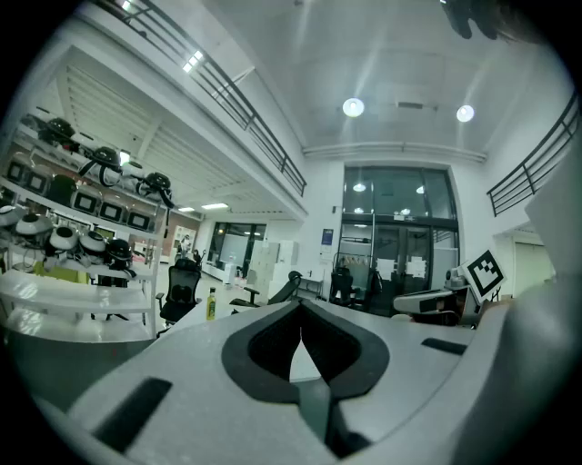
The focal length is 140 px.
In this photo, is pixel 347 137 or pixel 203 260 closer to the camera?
pixel 347 137

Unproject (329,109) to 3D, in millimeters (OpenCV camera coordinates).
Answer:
(865, -3262, 2852)

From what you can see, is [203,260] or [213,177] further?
[203,260]

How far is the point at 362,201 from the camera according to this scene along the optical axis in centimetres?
383.9

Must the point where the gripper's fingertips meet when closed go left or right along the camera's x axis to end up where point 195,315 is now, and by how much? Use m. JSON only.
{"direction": "left", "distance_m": 0.627}

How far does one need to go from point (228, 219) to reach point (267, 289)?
3.618 metres

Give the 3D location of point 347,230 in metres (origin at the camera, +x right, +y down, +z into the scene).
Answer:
(1.449, -0.079, 3.771)

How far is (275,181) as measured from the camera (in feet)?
8.602

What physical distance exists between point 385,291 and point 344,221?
223.3 cm

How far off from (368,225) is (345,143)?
2.596 meters

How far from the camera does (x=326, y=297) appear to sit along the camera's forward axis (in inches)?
130.29

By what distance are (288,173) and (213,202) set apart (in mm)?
2598

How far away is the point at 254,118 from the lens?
2.116m

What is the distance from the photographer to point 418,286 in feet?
8.902

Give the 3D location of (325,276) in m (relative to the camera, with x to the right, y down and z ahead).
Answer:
(0.744, 1.146, 3.482)

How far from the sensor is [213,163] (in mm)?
2206

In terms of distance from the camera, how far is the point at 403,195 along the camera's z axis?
11.146 ft

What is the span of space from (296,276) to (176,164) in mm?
3244

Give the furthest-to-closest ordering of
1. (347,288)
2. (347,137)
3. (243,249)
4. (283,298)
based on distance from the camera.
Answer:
(243,249) > (347,137) > (347,288) > (283,298)

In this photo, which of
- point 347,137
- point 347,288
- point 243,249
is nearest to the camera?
point 347,288

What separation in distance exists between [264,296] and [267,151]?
3650 mm

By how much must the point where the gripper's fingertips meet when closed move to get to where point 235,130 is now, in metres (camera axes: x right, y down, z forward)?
(-0.835, -1.438, 1.399)

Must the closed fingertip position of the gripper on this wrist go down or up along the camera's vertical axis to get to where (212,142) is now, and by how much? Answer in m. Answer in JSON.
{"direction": "up", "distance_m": 1.168}

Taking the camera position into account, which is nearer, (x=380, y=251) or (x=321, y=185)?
(x=380, y=251)

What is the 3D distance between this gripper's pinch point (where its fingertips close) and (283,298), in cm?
153.3

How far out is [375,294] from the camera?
2891 millimetres

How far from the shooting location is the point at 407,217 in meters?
3.174
